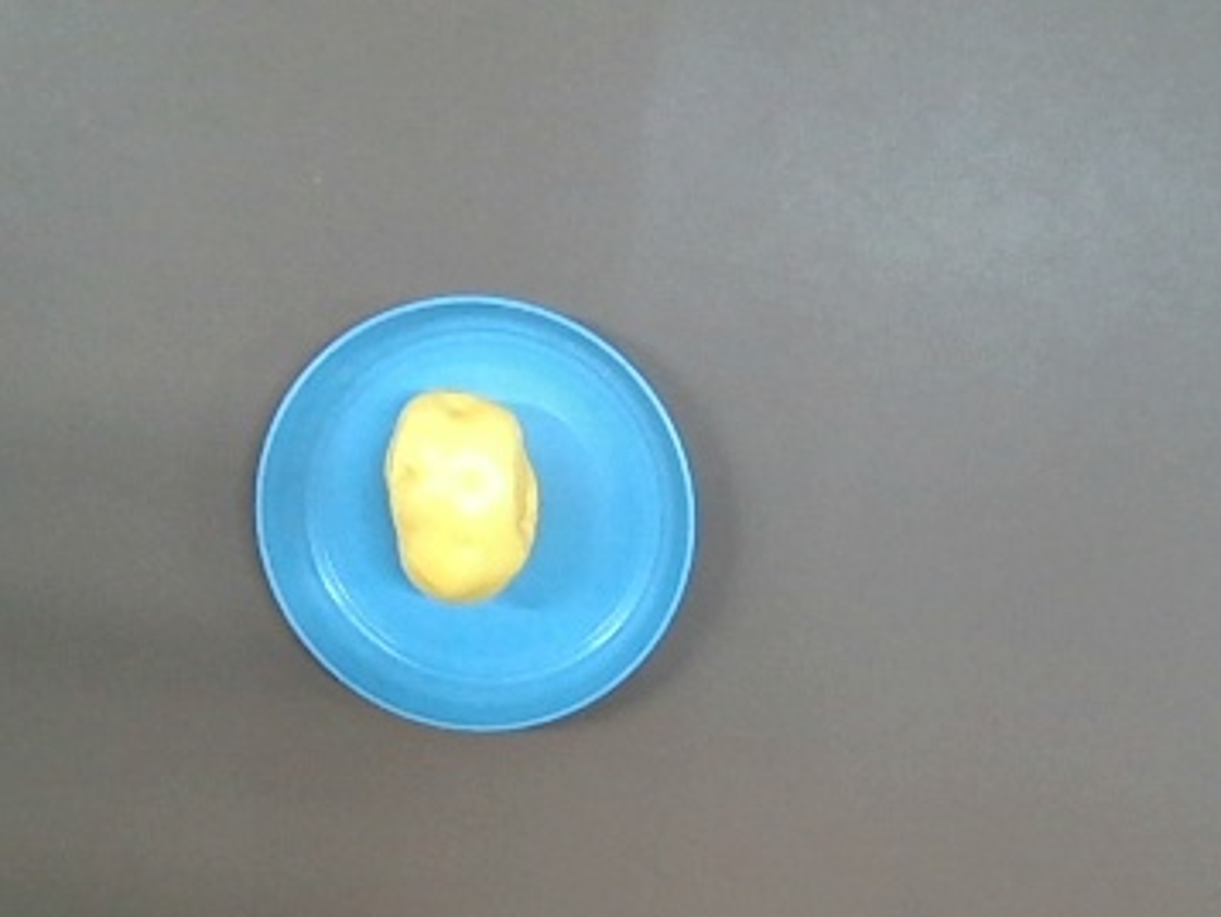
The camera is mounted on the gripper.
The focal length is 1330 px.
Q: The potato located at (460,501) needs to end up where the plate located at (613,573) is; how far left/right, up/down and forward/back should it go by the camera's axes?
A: right by 6.0 centimeters, down by 2.8 centimeters, forward by 5.5 centimeters
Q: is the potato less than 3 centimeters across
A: no
